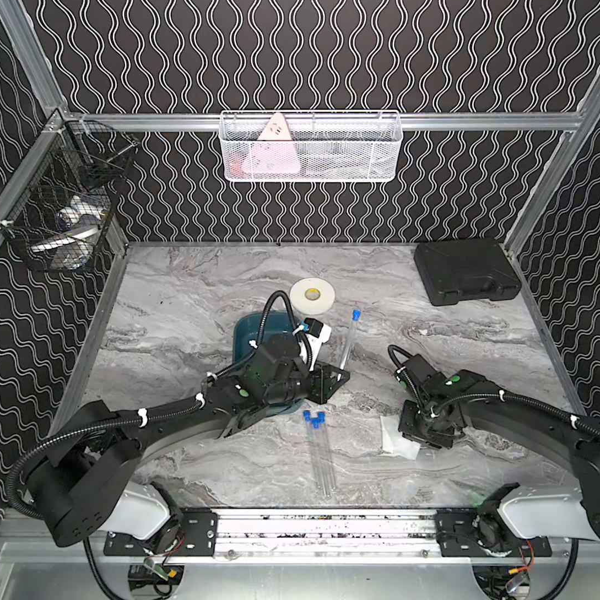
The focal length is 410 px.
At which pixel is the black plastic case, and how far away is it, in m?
(453, 270), 1.110 m
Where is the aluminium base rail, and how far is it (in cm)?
(165, 533), 65.1 cm
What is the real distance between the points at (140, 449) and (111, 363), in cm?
58.9
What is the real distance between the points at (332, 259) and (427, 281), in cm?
27.3
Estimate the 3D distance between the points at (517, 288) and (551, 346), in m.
0.181
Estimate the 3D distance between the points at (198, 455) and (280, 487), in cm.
18.3
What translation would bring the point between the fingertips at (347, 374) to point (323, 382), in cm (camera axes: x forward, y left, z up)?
-9.4, 5.3, 0.7
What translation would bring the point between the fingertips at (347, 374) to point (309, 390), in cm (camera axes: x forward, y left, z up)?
-8.2, 7.7, -1.1
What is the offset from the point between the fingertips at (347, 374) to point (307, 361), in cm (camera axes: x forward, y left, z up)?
-10.2, 8.2, 4.4
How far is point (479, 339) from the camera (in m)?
1.033
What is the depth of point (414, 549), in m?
0.759
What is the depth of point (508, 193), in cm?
113.3
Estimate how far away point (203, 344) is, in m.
1.023
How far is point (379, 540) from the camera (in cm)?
76.2
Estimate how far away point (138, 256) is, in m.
1.218
